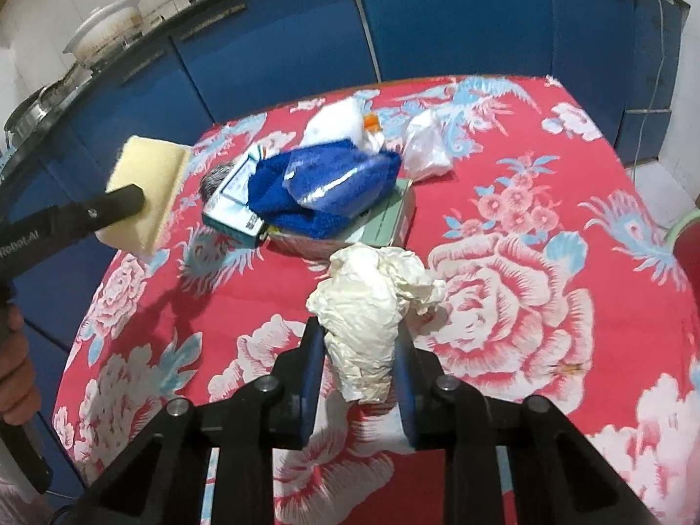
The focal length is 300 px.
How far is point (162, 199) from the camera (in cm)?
16.0
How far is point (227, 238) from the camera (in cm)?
24.6
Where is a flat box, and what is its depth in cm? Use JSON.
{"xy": [385, 218], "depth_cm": 17.2}
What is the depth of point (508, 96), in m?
0.278
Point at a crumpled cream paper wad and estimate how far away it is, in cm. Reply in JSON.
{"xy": [374, 297], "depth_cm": 10.5}
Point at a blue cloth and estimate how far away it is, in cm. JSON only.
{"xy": [271, 191], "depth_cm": 17.5}
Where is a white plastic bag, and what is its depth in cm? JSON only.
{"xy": [426, 145], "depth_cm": 21.0}
